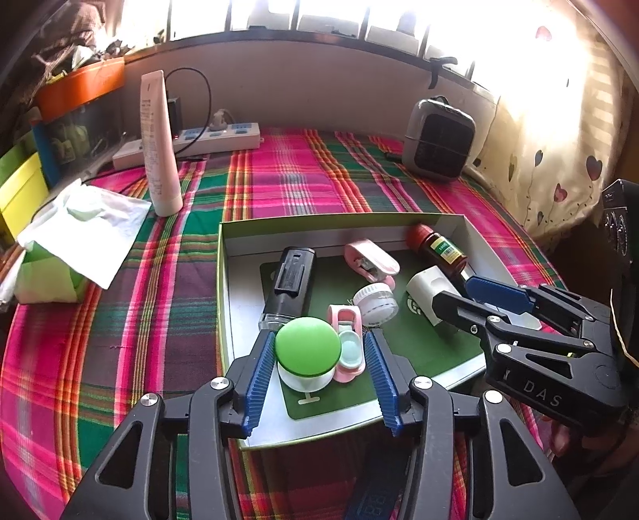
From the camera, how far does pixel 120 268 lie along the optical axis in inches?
6.50

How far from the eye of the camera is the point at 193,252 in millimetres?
188

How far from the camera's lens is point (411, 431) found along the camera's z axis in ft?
0.21

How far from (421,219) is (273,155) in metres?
0.23

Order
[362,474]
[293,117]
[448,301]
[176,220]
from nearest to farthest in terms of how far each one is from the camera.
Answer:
1. [362,474]
2. [448,301]
3. [176,220]
4. [293,117]

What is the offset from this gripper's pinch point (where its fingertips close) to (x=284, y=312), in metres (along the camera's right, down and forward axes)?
(-0.020, -0.011, 0.010)

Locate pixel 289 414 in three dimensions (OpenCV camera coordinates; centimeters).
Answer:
(-1.6, 7.9, 12.0)

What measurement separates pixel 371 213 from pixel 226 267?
123 mm

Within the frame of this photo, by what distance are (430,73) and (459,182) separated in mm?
269

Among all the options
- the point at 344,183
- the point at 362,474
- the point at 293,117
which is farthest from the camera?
the point at 293,117

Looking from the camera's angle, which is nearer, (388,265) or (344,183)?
(388,265)

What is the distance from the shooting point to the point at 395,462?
0.10 meters

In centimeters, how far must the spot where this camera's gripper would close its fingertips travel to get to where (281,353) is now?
2.4

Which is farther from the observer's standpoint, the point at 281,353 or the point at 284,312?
the point at 284,312

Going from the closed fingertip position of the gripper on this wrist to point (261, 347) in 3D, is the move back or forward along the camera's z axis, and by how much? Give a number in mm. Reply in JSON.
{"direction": "back", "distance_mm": 29}

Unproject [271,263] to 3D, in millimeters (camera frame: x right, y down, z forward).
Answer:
(-37, -7, 192)

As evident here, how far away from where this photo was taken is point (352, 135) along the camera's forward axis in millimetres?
450

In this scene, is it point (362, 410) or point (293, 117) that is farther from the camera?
point (293, 117)

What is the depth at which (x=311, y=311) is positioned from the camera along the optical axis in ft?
0.56

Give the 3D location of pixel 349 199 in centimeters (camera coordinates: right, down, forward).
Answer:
(3.6, -8.4, 27.4)

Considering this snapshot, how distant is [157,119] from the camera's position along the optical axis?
0.466ft

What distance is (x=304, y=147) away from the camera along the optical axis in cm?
36.7

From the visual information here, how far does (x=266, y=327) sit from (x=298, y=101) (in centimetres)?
48.0

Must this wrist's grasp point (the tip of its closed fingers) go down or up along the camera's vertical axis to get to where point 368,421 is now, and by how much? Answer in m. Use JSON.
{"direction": "down", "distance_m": 0.032}

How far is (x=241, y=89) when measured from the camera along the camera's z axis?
385mm

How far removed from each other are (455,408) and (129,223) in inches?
11.25

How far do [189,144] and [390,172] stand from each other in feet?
1.04
